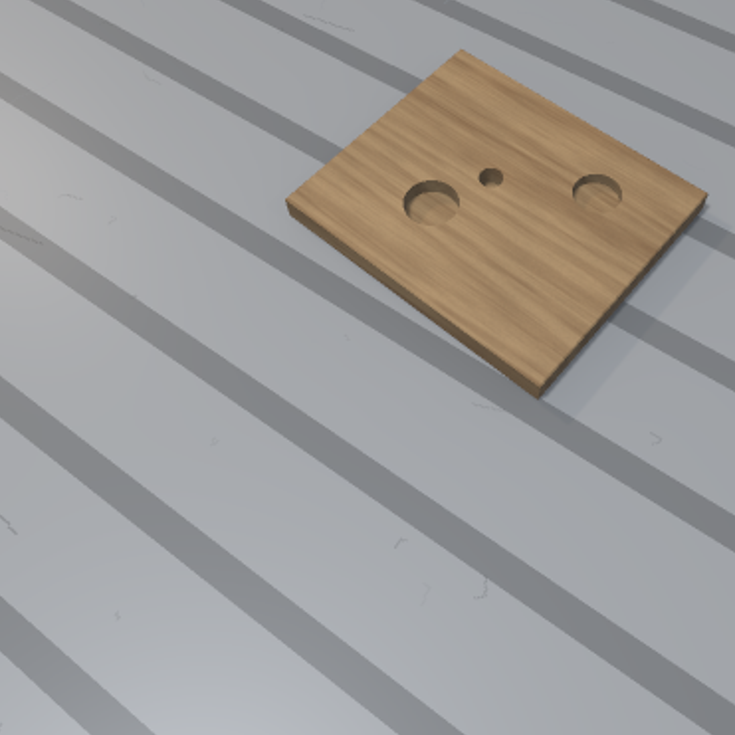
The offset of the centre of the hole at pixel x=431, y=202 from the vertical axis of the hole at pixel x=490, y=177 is 0.9 inches.
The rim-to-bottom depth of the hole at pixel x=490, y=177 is 0.3 inches.
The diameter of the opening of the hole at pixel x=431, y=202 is 0.7 inches.
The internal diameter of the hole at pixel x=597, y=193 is 0.6 inches.
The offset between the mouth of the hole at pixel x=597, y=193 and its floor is 0.2 inches.
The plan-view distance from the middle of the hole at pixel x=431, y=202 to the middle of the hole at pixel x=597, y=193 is 2.1 inches.
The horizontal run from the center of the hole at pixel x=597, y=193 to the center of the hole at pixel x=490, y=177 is 1.4 inches.
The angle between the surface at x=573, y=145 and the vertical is 90 deg.
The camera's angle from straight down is 27 deg.
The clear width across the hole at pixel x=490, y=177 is 0.3 inches.
